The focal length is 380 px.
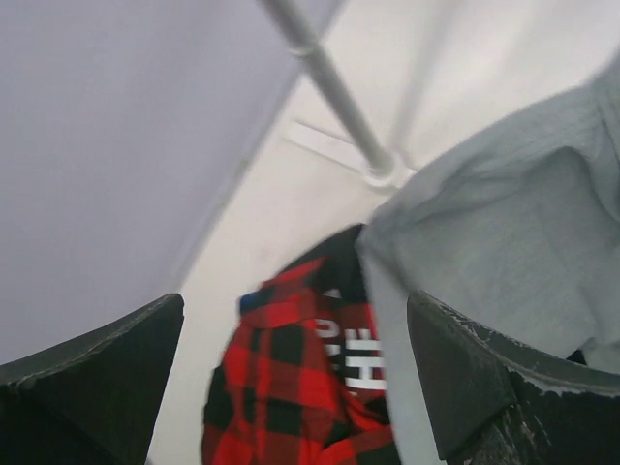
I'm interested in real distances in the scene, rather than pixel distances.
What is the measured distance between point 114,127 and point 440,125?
0.422m

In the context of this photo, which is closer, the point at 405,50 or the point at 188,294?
the point at 405,50

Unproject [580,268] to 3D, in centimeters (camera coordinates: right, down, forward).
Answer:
(19.0, 2.4, 26.6)

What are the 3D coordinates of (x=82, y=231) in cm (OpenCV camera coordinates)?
(-31.7, -0.7, 51.1)

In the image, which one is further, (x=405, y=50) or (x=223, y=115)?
(x=223, y=115)

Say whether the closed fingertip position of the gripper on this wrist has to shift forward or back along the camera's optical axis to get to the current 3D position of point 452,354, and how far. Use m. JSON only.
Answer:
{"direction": "back", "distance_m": 0.048}

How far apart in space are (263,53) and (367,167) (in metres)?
0.271

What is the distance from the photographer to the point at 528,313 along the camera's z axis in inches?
10.72

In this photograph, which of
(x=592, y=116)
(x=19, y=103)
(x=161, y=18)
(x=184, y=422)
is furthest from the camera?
(x=184, y=422)

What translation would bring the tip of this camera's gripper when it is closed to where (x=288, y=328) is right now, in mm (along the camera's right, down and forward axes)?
(-17, 63, 206)

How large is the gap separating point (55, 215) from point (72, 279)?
106 millimetres

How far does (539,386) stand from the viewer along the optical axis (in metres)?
0.063

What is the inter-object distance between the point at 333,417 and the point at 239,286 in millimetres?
298

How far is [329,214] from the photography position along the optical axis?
0.541 m

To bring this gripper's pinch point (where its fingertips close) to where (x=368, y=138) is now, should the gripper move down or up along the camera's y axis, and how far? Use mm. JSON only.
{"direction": "up", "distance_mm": 132}

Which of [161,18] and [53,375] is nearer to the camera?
[53,375]

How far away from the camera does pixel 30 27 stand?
0.375 metres

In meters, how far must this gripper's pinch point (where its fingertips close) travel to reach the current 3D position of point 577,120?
0.178

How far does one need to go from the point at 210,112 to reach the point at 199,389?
429 mm

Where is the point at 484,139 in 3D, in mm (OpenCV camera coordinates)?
(98, -55, 216)

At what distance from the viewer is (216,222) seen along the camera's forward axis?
64.6 centimetres

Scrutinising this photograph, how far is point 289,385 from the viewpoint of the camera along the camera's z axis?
35.4 centimetres

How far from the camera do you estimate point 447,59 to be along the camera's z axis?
1.673ft

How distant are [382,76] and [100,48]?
0.368 metres

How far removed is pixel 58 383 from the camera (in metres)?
0.074

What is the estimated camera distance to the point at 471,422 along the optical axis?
0.090m

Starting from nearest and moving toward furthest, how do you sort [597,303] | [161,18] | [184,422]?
1. [597,303]
2. [161,18]
3. [184,422]
